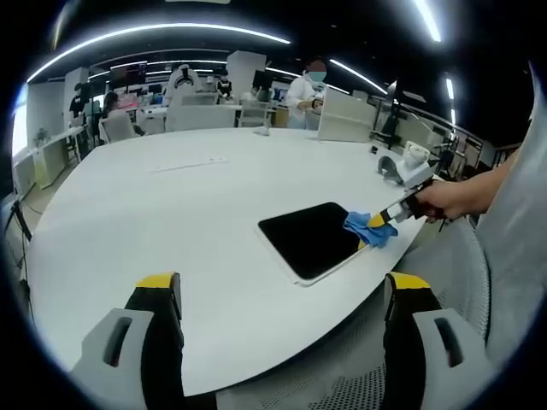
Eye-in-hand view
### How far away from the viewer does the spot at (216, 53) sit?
That's 4.282 m.

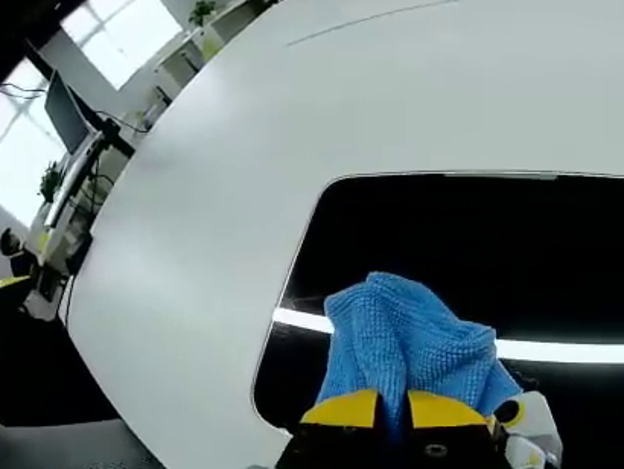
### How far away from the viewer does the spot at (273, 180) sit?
That's 0.271 m.

